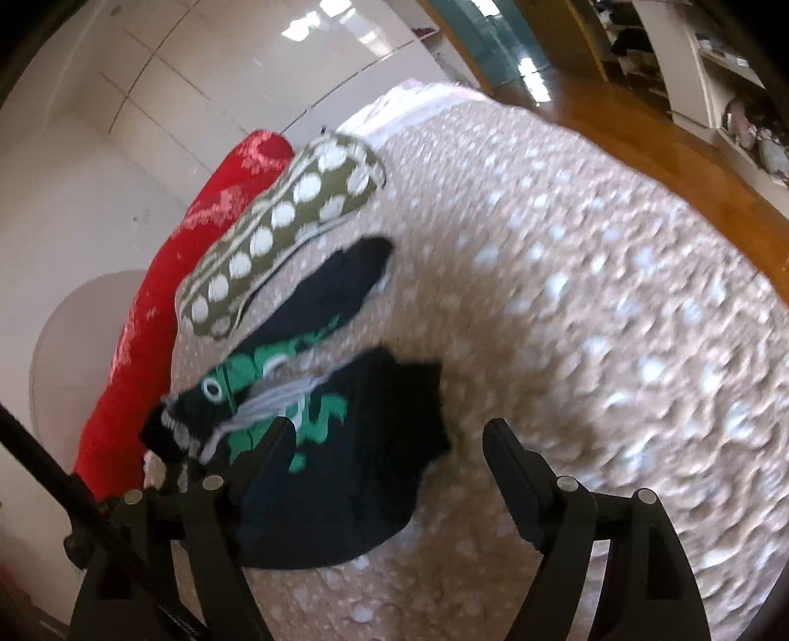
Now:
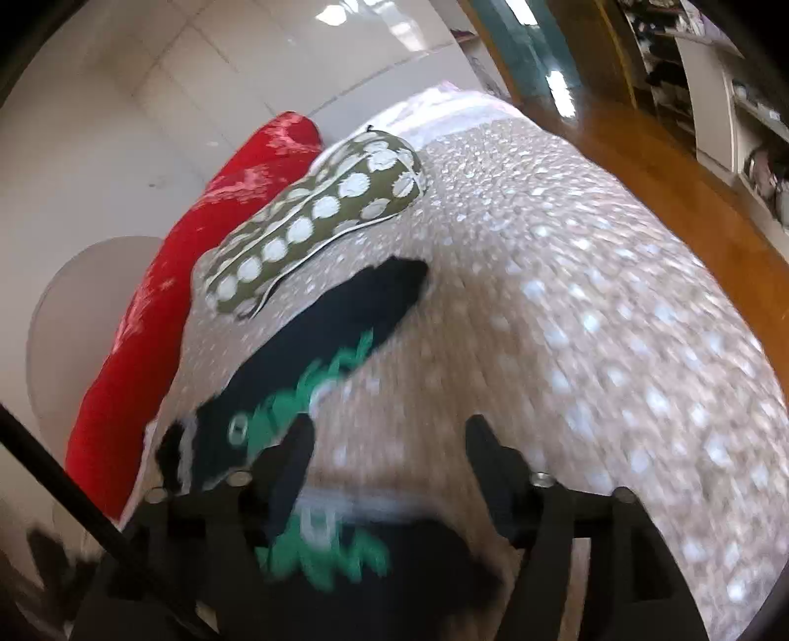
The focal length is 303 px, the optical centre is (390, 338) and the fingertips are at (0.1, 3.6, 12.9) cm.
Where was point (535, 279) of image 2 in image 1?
[487, 248]
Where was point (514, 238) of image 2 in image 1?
[465, 211]
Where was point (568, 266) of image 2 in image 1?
[525, 228]
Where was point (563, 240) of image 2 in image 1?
[518, 202]
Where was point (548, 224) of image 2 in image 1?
[501, 189]
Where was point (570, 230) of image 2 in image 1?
[525, 191]
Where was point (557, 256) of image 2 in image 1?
[512, 219]
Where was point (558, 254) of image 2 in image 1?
[513, 218]
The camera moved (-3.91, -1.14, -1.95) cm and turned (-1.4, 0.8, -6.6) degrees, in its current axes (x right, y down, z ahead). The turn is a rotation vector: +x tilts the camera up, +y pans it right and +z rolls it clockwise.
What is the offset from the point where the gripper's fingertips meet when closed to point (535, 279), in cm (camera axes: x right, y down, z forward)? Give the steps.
Match in image 1: (487, 248)
Lens distortion: too large to triangulate
Depth ≈ 20.0 cm
Right of the camera ≈ 10.6 cm
Down from the camera ≈ -4.3 cm
From the fingertips = (right, down, depth) - fingertips = (10.6, -4.3, 20.0) - (0.1, 3.6, 12.9) = (10.5, -7.9, 7.1) cm
Is that point where the fingertips would close? no
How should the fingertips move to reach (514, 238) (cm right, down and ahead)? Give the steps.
Match in image 1: (465, 211)
Lens distortion: too large to triangulate
Depth ≈ 23.4 cm
Right of the camera ≈ 10.6 cm
Down from the camera ≈ -8.6 cm
From the fingertips = (right, down, depth) - fingertips = (10.6, -8.6, 23.4) - (0.1, 3.6, 12.9) = (10.5, -12.2, 10.5) cm
Is that point where the fingertips would close? no
